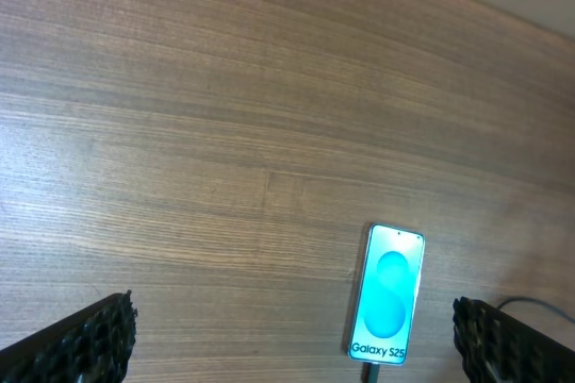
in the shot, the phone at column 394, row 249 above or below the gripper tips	above
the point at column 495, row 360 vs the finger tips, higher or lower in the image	lower
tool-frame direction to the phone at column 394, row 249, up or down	down
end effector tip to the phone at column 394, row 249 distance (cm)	31
